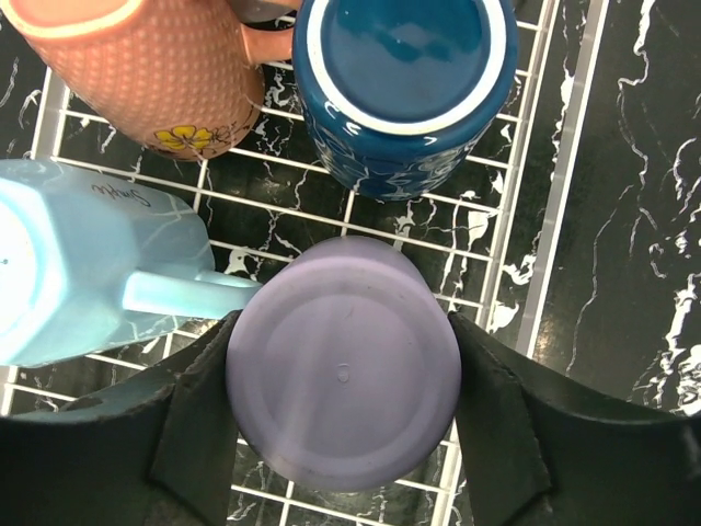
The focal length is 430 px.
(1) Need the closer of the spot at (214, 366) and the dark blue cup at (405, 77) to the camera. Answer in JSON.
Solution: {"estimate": "spot at (214, 366)"}
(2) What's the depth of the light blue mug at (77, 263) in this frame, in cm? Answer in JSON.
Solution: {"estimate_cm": 13.6}
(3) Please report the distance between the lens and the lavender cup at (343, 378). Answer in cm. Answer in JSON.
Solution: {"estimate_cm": 10.9}
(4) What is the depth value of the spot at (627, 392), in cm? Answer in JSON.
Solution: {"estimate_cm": 27.9}
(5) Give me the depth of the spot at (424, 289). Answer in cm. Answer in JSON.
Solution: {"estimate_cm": 11.1}
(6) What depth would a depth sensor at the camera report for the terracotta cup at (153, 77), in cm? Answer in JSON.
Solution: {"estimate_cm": 15.5}
